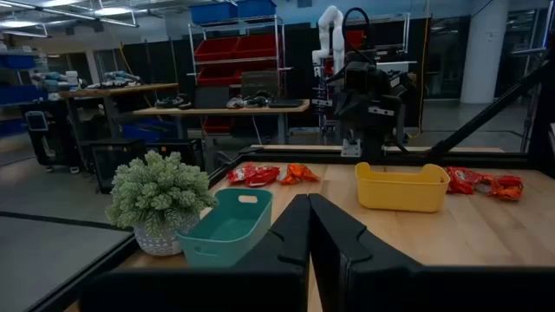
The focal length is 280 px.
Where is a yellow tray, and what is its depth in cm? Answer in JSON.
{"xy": [411, 191], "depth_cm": 47.1}
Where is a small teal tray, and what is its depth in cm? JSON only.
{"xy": [231, 242], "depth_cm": 34.2}
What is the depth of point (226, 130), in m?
3.753
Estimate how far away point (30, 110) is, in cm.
332.9
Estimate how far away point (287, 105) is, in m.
2.620
